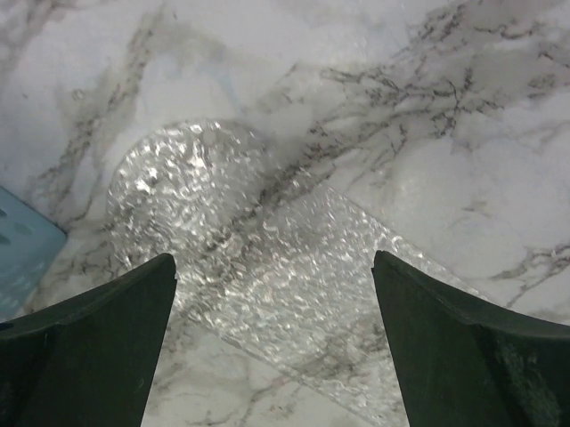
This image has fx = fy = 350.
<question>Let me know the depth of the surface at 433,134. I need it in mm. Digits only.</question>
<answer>190</answer>
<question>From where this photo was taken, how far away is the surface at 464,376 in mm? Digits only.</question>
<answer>74</answer>
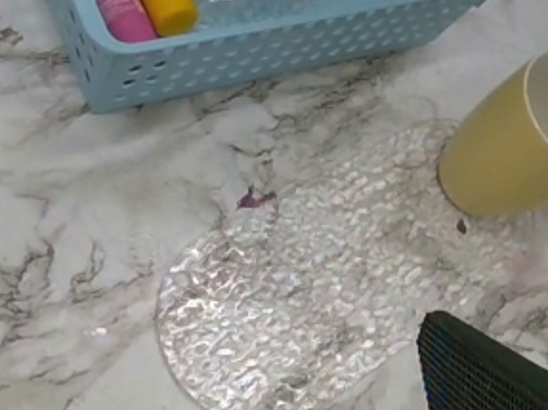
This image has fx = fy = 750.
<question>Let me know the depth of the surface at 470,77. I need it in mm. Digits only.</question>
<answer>566</answer>
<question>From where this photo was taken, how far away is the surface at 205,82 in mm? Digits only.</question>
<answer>454</answer>
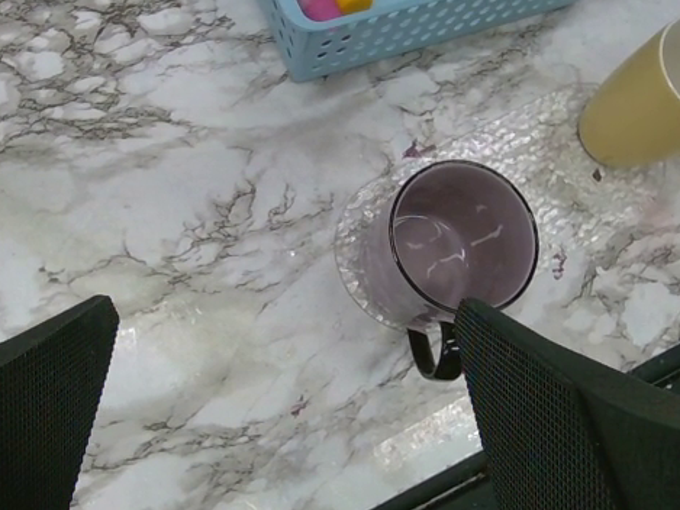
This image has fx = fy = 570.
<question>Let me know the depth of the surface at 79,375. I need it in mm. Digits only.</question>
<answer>125</answer>
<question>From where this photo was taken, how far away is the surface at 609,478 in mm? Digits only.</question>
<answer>77</answer>
